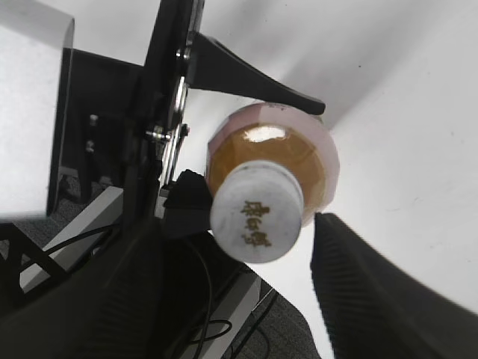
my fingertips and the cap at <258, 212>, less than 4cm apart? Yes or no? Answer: yes
